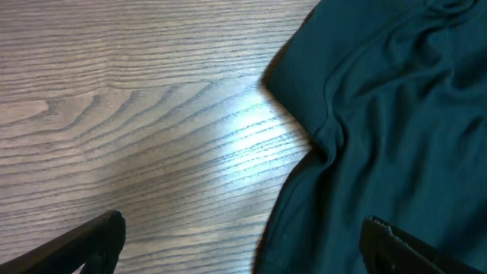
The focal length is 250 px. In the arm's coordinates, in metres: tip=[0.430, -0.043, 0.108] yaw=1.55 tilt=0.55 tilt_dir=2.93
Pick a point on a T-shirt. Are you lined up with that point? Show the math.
T-shirt: at (377, 81)
Going straight down, the gripper lands at: (226, 188)
Gap right in the picture: about 0.139 m
Gap up in the picture: about 0.100 m
Picture right, in the arm's axes = (cos(yaw), sin(yaw)) = (cos(1.55), sin(1.55)) = (0.021, 1.000)
Picture up, in the arm's axes = (-sin(yaw), cos(yaw)) = (-1.000, 0.021)
Move = gap right * picture right + gap up * picture up = 0.139 * (0.021, 1.000) + 0.100 * (-1.000, 0.021) = (-0.097, 0.141) m
New position = tip + move = (0.430, -0.043) + (-0.097, 0.141) = (0.333, 0.098) m
Distance to move = sqrt((-0.097)^2 + 0.141^2) = 0.171 m
Lined up (within 0.02 m)? 0.171 >= 0.02, so no
